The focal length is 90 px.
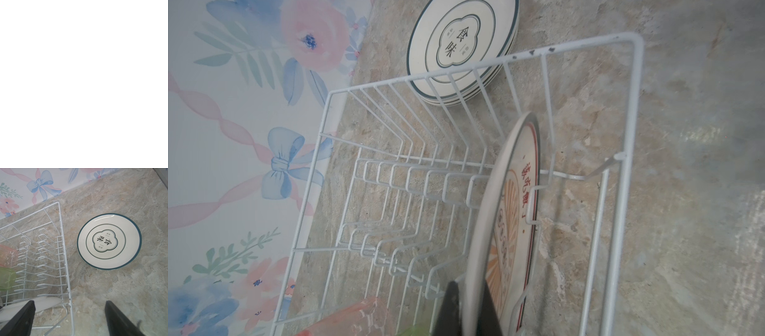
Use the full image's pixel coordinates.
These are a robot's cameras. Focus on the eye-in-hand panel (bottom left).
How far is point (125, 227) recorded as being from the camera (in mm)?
310

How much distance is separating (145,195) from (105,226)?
180 mm

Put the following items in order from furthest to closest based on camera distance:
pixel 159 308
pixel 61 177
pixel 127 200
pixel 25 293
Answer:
pixel 61 177, pixel 127 200, pixel 25 293, pixel 159 308

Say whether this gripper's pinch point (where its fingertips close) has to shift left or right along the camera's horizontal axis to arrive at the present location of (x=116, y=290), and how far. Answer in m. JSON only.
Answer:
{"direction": "right", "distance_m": 0.104}

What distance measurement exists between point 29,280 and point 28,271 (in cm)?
3.5

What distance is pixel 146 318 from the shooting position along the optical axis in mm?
245

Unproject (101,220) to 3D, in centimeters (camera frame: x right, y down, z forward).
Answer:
(5.7, -10.1, 33.5)

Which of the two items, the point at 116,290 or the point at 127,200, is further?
the point at 127,200

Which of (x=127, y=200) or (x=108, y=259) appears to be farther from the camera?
(x=127, y=200)

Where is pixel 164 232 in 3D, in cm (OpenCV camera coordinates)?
(22.6, -5.1, 30.8)

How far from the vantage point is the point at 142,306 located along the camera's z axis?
25.4 centimetres

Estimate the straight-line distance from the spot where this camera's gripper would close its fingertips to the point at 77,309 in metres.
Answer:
0.213

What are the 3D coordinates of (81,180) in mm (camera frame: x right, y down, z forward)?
(-17, -339, 480)

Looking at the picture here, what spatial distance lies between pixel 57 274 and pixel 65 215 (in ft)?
0.822

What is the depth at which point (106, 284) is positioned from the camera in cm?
28.7

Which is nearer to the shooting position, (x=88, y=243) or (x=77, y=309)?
(x=77, y=309)

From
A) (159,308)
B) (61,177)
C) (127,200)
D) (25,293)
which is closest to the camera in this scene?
(159,308)

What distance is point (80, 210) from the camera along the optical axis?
16.22 inches

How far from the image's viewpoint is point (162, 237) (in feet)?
0.998

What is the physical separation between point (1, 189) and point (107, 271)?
62.8 centimetres

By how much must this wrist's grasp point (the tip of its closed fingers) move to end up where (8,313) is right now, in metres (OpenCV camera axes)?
(-0.117, 0.052, 0.054)

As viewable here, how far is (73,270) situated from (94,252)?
0.089m

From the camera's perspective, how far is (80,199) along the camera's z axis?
43.6 cm

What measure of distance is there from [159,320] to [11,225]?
707 millimetres

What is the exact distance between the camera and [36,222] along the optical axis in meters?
0.453

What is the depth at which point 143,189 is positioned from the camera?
0.377 meters

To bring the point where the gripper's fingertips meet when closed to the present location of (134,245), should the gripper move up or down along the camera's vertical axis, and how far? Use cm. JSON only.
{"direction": "up", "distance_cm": 6.7}
